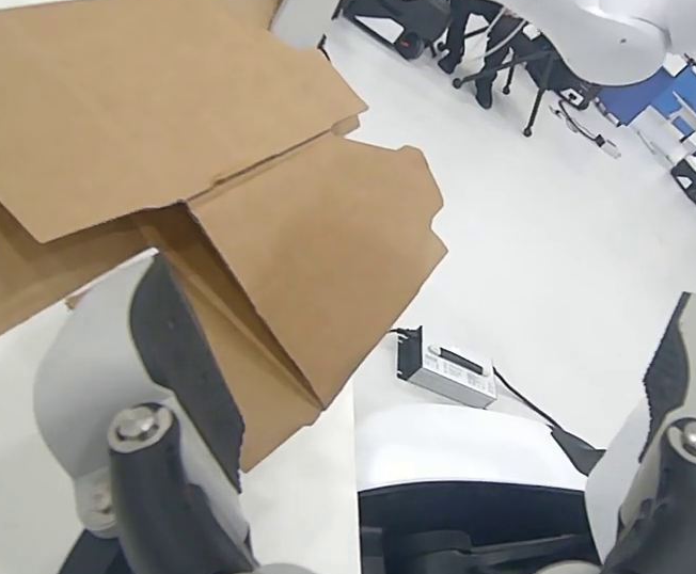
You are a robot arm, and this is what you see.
The surface at [289, 394] is at a depth of 7 in.
Measured from the camera, the closer of the surface at [476, 68] and the surface at [375, 195] is the surface at [375, 195].
The distance between the lens and the surface at [315, 535] is 11 in.
In terms of distance to the camera, between the surface at [273, 224] and the surface at [366, 219] the larger belongs to the surface at [366, 219].
The z-distance from the camera to the surface at [551, 274] is 88 in.
